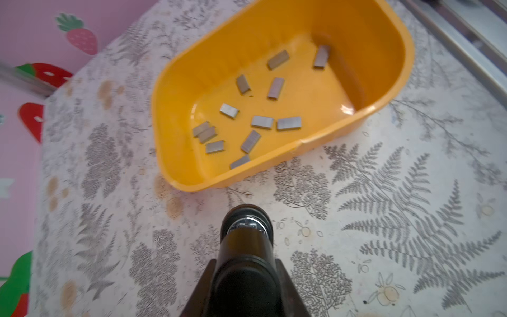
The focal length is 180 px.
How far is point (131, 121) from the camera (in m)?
0.333
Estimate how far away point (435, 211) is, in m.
0.156
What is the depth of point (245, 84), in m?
0.246
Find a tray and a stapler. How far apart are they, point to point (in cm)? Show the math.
Tray: pixel (175, 82), depth ~ 23.7 cm
Stapler: pixel (247, 238), depth ~ 8.3 cm
Gap in the image plane ~ 16.6 cm
Depth gap = 23.7 - 8.3 = 15.4 cm
Distance = sqrt(gap in the image plane**2 + depth gap**2) = sqrt(16.6**2 + 15.4**2) = 22.6 cm
